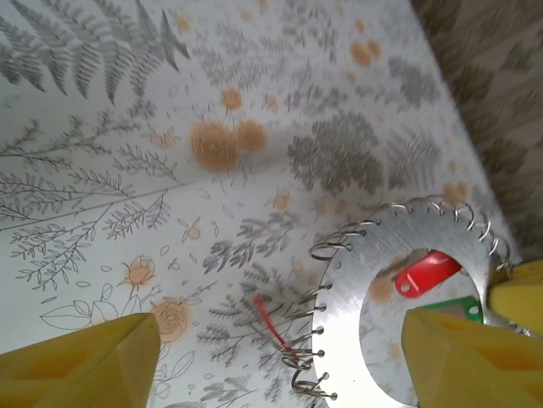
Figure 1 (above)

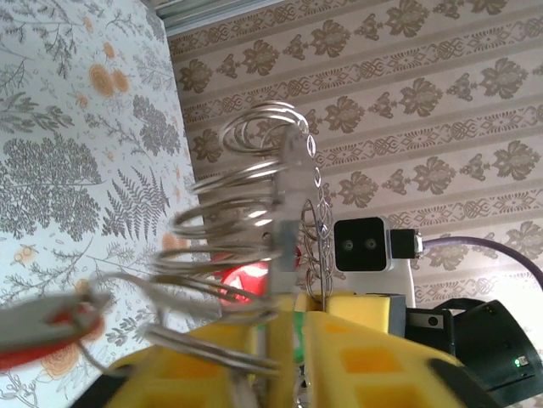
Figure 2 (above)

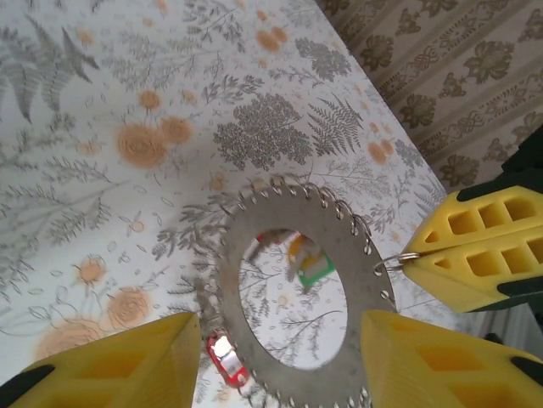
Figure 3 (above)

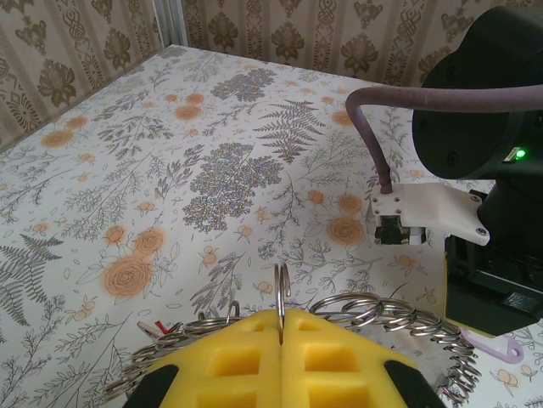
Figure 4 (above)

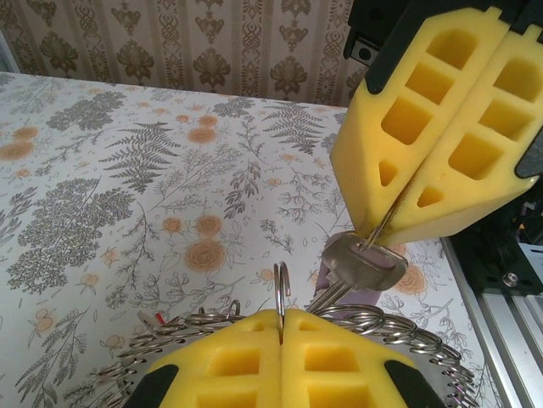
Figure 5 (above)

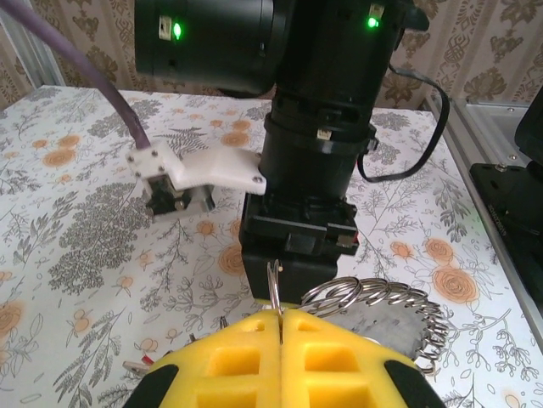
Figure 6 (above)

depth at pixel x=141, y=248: 13 inches.
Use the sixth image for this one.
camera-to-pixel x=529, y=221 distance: 13 inches.
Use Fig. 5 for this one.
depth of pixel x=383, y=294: 12 inches.
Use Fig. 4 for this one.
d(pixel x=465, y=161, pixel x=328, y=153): 12 inches.
